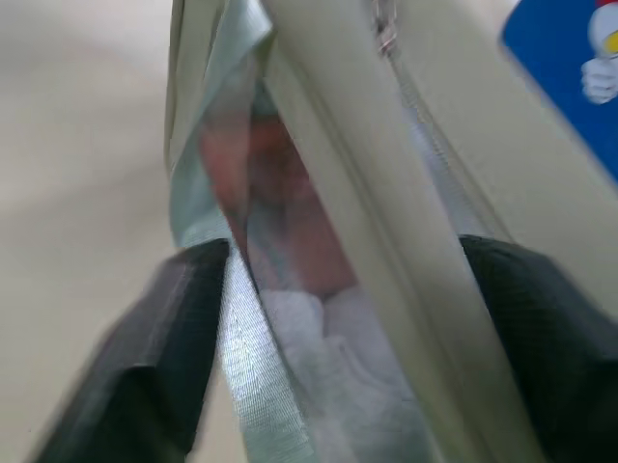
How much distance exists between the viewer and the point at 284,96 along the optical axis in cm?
7.4

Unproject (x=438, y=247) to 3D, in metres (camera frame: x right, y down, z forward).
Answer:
(0.024, 0.003, 0.068)

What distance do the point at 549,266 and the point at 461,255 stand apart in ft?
0.054

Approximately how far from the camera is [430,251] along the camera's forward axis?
68 mm

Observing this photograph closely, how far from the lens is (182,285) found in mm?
69

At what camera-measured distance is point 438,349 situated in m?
0.067

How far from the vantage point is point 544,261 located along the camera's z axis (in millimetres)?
72

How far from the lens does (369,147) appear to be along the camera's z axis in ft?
0.218

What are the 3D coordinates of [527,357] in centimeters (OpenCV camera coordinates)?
(3.9, 2.2, 6.5)

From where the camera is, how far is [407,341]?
0.069 m

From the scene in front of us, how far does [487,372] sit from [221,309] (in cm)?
5.5

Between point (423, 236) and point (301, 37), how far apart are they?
0.136 feet

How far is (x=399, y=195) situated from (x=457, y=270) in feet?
0.058

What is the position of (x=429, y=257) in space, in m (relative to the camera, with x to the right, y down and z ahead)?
(0.022, 0.005, 0.068)

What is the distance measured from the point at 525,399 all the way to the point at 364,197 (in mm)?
46

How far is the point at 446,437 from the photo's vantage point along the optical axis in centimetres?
6.9

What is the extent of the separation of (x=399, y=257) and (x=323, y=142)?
0.025m

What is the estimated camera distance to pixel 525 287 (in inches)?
2.61
